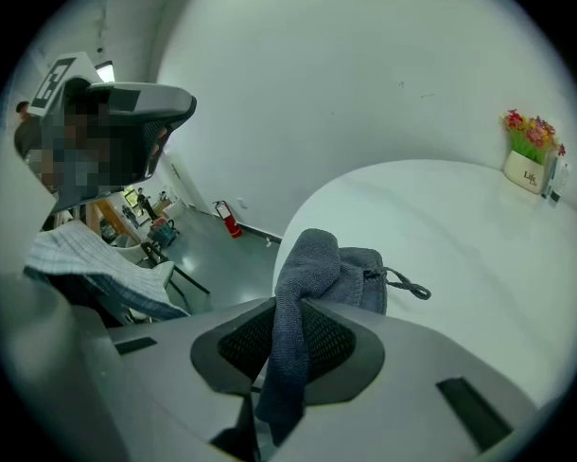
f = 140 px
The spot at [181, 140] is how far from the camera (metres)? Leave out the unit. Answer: 1.391
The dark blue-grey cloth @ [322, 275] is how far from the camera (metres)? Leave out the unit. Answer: 0.114
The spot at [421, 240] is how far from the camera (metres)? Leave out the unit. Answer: 0.126
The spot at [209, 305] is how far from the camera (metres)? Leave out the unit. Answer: 1.051
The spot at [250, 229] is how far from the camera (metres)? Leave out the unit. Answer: 1.582
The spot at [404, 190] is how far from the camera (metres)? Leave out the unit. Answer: 0.203
